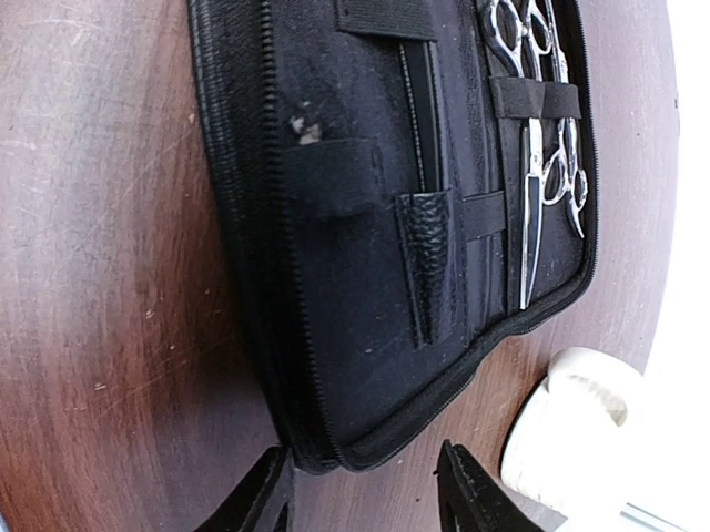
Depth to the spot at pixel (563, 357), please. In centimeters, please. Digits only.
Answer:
18.8
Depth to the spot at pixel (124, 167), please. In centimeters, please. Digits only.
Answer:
8.3
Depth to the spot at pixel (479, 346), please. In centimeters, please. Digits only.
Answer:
15.9
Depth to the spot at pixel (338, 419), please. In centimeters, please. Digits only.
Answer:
11.3
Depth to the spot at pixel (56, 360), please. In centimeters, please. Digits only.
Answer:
7.8
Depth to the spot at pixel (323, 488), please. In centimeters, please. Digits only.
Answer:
13.6
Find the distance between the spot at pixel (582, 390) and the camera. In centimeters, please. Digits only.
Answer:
19.1
